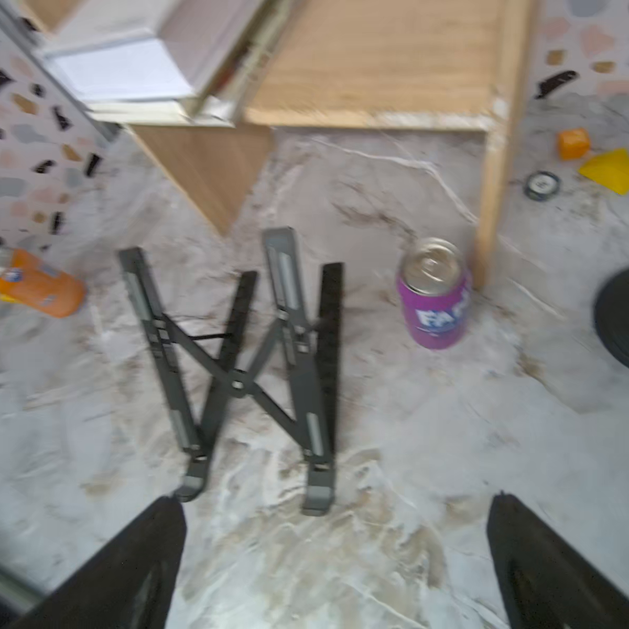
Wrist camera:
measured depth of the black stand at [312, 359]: 32.3 cm.
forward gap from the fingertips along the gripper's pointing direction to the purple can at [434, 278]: 21.8 cm.
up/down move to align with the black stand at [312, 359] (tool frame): Down by 9.2 cm.
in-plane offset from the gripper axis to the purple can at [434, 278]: Right by 7.9 cm / down by 2.2 cm.
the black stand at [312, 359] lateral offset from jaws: Left by 2.7 cm.
